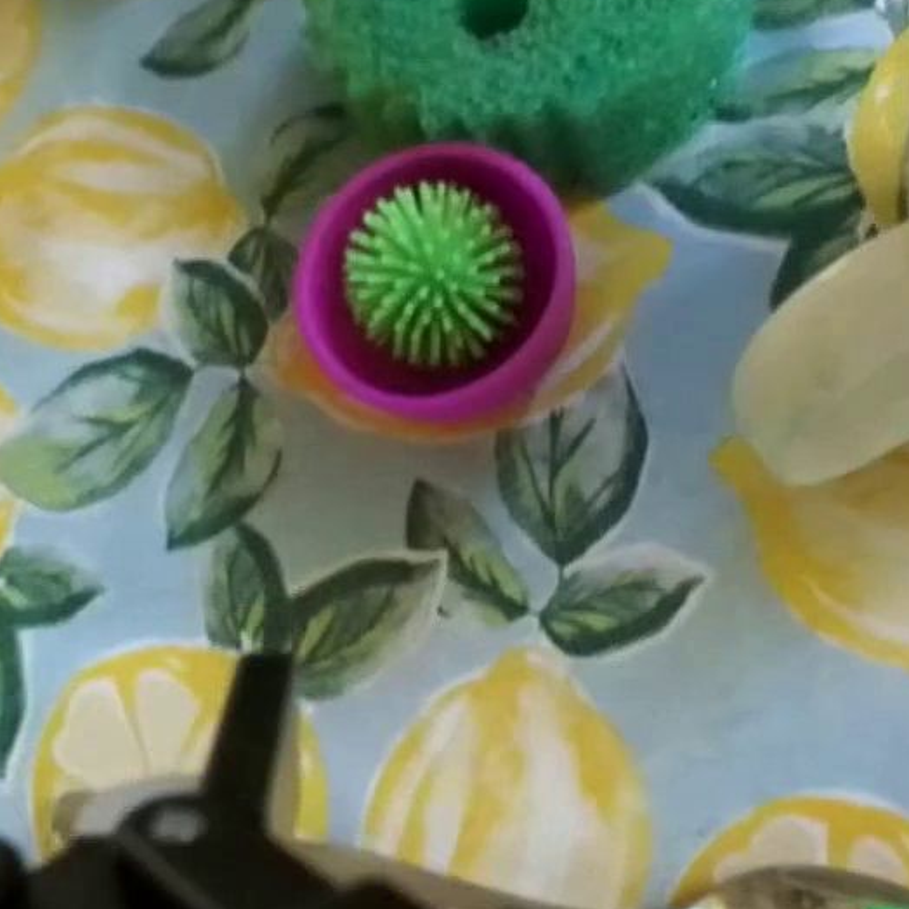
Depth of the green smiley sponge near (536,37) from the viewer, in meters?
Roughly 0.262 m.
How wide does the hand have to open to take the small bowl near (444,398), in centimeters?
My estimate is 6.0 cm.
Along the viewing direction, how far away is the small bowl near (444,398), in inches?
The depth is 10.2 in.
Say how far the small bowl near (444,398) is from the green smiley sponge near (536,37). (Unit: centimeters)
Around 7.7 cm.
